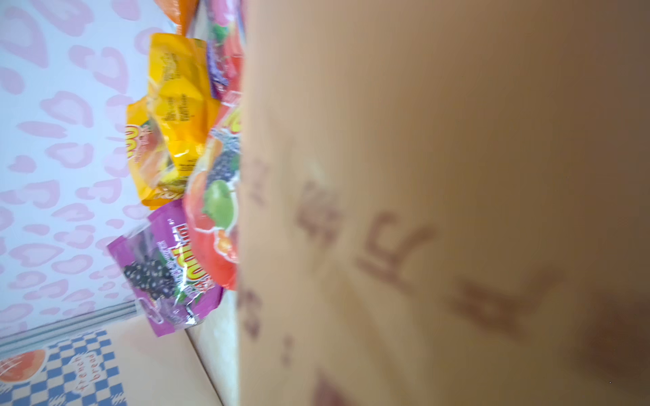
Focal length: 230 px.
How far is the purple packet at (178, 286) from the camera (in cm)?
24.4
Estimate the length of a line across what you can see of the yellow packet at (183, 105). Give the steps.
True size ≈ 14.2 cm
Edge pixels: (181, 176), (186, 37)
Size in pixels = √((186 - 181)² + (176 - 37)²) = 139 px
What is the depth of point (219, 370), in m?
0.323
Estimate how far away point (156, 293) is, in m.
0.257
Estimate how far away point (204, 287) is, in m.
0.249
